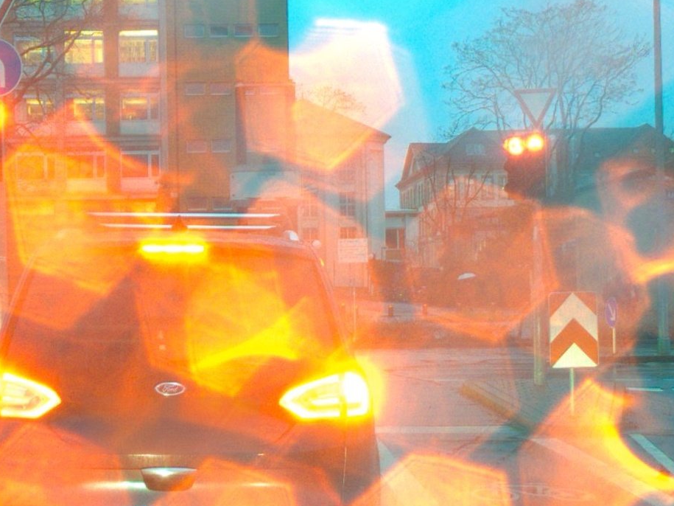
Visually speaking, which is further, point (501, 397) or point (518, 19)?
point (518, 19)

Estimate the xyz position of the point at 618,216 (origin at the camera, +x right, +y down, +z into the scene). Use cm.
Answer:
(292, -36, 1257)

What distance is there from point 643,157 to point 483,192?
165cm

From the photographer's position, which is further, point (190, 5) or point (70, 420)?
point (190, 5)

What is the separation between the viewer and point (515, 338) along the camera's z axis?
12722 millimetres

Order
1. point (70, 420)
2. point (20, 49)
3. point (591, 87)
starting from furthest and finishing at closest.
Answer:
point (591, 87) > point (20, 49) > point (70, 420)

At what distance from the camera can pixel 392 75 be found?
15822 millimetres

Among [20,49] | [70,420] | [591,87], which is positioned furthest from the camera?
[591,87]

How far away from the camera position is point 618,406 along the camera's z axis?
41.0 feet

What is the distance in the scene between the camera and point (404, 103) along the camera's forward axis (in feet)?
52.3

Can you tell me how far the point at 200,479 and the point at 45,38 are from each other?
8775mm

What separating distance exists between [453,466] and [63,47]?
589 cm

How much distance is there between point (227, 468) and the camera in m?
4.64

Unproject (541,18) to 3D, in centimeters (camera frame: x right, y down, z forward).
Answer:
(211, -231, 1254)

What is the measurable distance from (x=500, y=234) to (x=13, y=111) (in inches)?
208

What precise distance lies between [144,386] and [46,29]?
28.2 ft

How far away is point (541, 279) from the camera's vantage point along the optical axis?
12.7 m

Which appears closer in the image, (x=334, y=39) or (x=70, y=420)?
(x=70, y=420)

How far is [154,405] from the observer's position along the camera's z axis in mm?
4635

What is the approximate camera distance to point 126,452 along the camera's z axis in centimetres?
461

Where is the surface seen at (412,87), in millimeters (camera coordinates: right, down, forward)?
(1001, -2093, 15967)

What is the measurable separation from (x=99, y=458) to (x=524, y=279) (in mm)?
8659

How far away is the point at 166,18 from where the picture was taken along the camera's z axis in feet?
41.8
